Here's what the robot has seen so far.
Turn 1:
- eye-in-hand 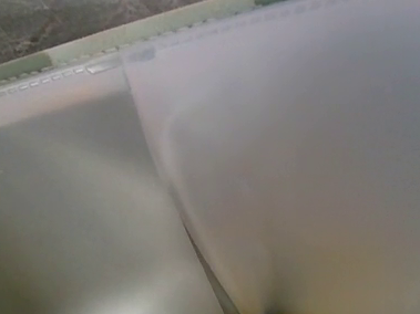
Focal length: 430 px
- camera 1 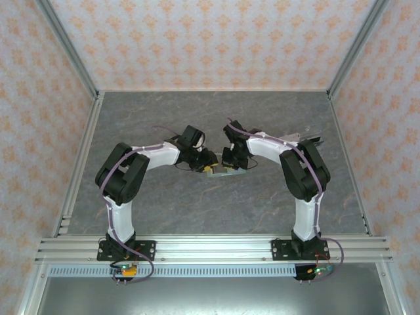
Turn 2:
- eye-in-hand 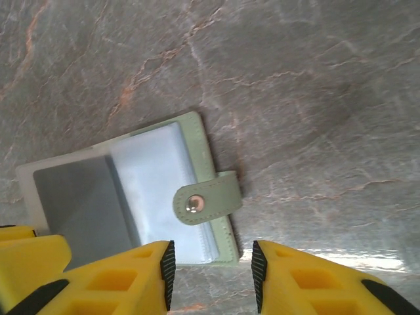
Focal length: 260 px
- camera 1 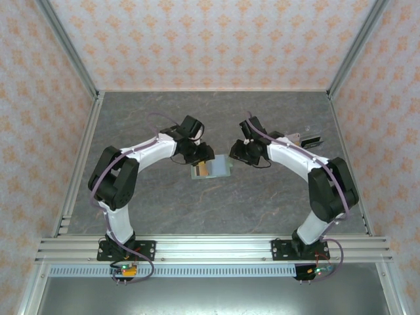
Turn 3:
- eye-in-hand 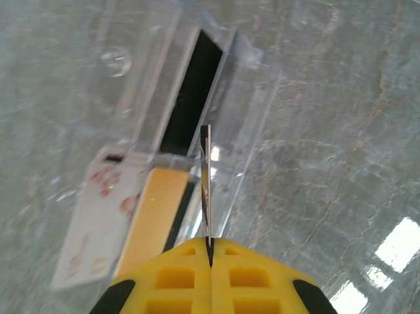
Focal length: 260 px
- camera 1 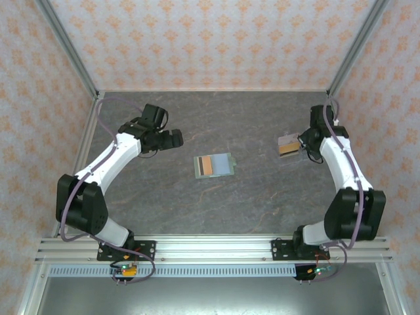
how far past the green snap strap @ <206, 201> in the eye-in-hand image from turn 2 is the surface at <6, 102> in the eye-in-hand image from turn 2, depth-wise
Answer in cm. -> approximately 10.8 centimeters
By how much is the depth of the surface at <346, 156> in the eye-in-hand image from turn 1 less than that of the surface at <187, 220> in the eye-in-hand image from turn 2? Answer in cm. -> 6.6 centimeters
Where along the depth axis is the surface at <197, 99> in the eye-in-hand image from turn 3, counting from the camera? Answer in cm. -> approximately 18.6 centimeters
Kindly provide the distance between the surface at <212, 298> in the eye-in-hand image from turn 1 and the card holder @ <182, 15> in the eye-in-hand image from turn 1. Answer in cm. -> approximately 5.7 centimeters
